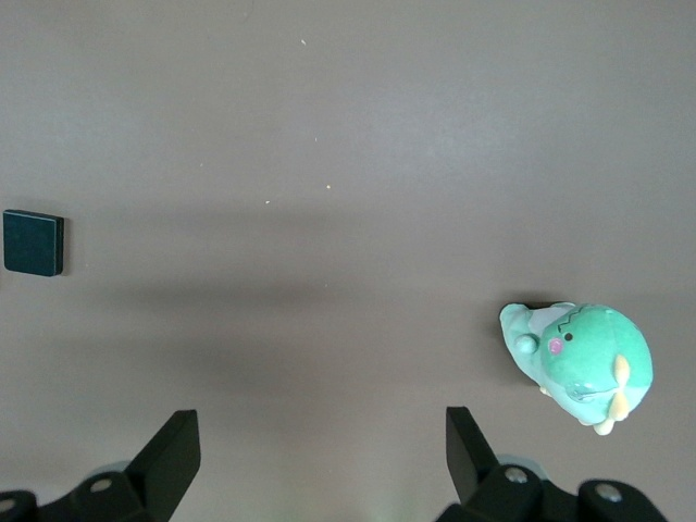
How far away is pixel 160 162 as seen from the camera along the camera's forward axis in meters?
0.553

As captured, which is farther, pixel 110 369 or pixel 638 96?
pixel 110 369

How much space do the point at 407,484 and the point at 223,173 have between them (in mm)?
532

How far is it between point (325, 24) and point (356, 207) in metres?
0.225

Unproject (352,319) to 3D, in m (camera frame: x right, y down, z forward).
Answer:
(0.003, 0.079, 0.589)

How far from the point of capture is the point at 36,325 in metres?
0.611

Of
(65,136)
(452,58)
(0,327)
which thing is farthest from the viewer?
(0,327)

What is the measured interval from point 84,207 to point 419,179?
45.4 centimetres

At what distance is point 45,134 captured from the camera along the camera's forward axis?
21.67 inches

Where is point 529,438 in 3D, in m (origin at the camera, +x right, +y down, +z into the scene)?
(0.264, 0.261, 0.618)

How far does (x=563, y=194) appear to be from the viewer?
54.0 centimetres

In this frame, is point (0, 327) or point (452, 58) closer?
point (452, 58)

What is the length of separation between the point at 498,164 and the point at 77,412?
71.2cm

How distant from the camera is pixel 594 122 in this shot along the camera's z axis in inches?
20.46

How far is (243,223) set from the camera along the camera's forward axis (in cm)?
56.6

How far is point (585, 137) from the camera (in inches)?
20.64

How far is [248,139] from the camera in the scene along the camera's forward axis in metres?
0.542

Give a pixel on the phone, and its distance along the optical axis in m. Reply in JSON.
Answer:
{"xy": [33, 243], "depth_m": 0.566}
